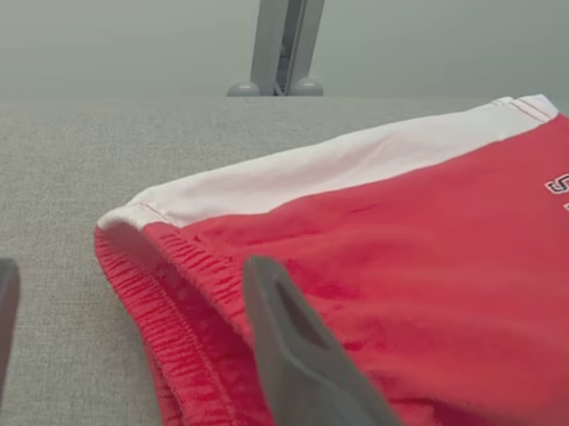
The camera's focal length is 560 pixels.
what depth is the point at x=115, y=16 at 602 mm
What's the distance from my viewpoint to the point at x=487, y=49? 725 mm
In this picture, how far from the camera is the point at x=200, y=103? 386 mm
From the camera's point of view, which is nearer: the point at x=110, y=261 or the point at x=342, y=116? the point at x=110, y=261
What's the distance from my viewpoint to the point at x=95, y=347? 201 mm
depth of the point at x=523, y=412 160 mm
